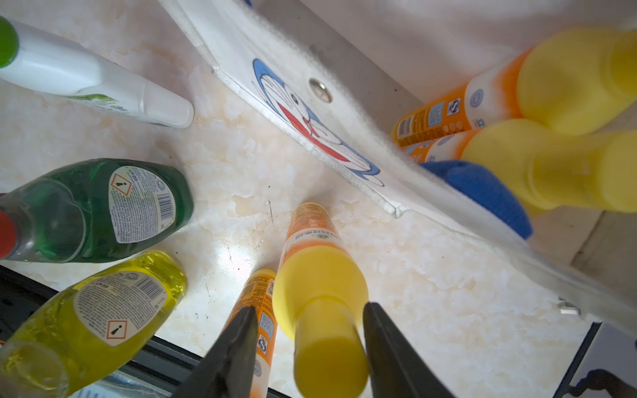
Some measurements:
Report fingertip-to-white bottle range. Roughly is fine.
22 centimetres.
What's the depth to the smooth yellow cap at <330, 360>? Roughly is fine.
8 centimetres.
